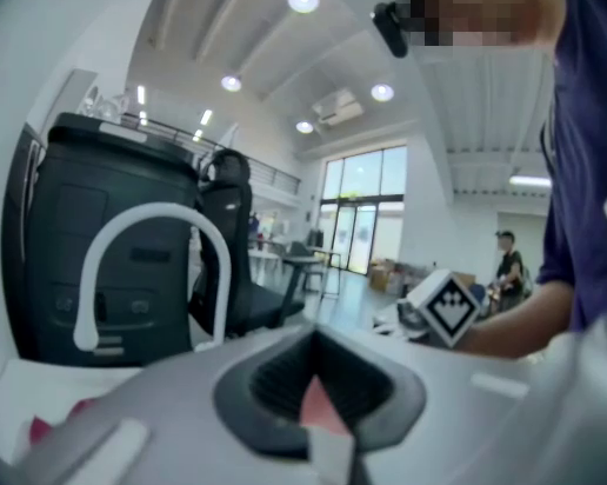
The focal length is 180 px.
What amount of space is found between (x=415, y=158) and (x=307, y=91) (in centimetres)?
368.8

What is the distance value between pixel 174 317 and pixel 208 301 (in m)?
0.214

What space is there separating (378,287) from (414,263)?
1.111 meters

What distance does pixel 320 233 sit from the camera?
608.3cm

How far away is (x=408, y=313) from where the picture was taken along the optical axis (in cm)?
21.1

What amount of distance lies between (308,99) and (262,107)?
1.638 meters

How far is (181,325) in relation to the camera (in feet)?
1.734

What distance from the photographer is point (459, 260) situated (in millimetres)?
3166

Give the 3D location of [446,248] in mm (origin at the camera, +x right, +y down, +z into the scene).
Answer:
(3298, 163, 3395)

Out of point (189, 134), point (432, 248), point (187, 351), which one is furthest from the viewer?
point (189, 134)

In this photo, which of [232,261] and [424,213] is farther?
[424,213]

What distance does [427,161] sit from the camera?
3.754 metres

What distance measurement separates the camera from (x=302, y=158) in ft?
22.317

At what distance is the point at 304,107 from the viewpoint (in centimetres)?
498.0

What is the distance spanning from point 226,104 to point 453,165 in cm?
606.4

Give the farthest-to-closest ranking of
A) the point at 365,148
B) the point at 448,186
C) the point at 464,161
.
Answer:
the point at 365,148, the point at 448,186, the point at 464,161

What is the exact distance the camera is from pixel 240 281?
71.0 centimetres

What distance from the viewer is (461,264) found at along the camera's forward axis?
312.0 cm

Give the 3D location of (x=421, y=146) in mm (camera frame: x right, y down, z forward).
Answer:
(3184, -2610, 3863)

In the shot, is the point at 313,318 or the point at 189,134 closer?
the point at 313,318

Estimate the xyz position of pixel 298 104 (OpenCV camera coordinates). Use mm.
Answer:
(-215, -4503, 4879)

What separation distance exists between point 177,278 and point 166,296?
2.61 inches

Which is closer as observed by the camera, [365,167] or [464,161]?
[464,161]
